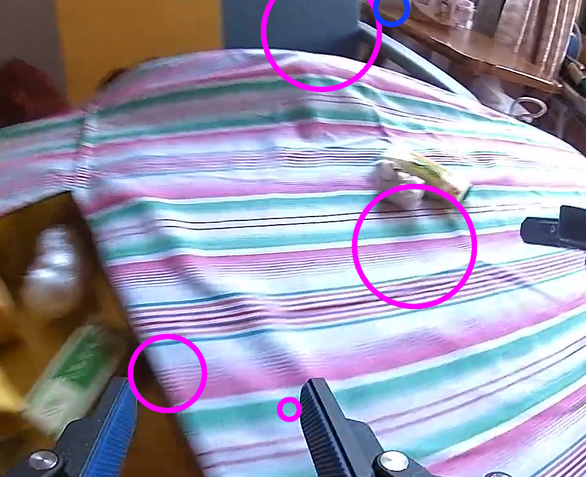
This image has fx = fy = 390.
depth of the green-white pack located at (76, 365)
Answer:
about 16.6 cm
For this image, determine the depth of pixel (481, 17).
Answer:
about 132.1 cm
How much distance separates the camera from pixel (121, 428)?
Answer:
about 8.6 cm
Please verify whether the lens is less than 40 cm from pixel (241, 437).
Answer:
yes
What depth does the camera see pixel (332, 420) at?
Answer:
about 8.9 cm
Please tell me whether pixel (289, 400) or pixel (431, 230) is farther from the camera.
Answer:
pixel (431, 230)
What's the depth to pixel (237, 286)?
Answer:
about 26.1 cm
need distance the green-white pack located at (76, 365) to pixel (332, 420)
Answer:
about 14.4 cm
